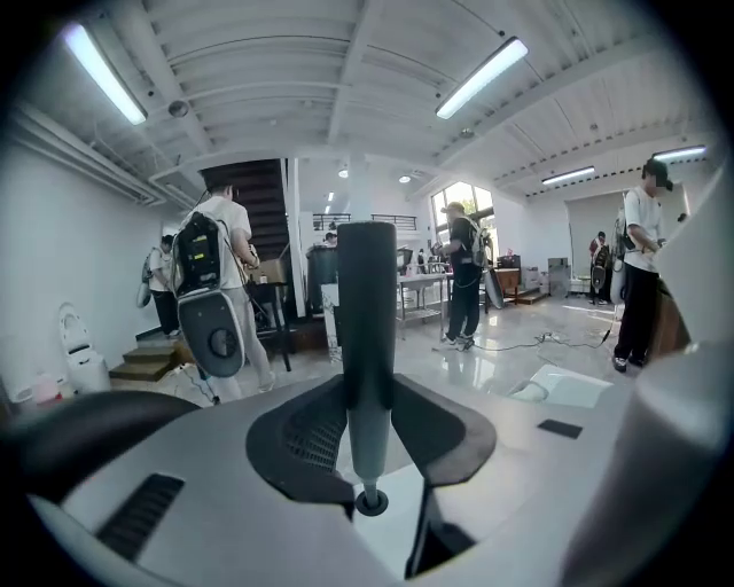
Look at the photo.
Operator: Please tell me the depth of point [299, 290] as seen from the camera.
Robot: Around 2.52 m.
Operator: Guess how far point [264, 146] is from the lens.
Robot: I'd estimate 1.86 m.
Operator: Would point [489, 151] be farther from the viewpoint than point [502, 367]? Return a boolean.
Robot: True
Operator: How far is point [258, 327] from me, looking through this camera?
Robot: Point [258, 327] sits about 2.26 m away.
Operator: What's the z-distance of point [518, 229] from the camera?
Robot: 4.62 m, roughly.
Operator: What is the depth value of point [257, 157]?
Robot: Point [257, 157] sits about 2.02 m away.
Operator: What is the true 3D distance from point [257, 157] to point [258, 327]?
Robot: My estimate is 2.60 m.
